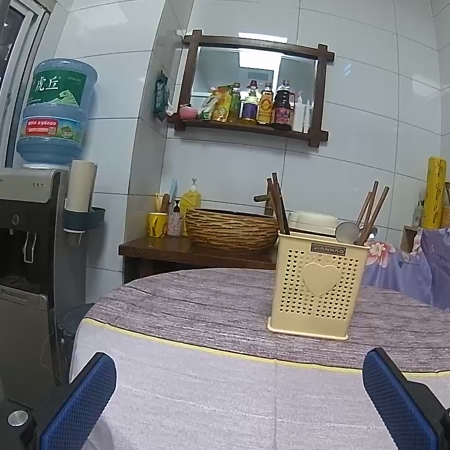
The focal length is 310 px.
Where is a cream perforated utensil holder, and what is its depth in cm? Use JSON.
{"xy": [314, 287], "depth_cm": 44.9}
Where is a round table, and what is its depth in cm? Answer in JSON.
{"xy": [239, 420], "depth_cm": 25.9}
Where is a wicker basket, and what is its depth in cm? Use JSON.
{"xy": [232, 230], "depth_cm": 105.3}
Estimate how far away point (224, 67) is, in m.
1.323
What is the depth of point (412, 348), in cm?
43.7
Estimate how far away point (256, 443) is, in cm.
23.0
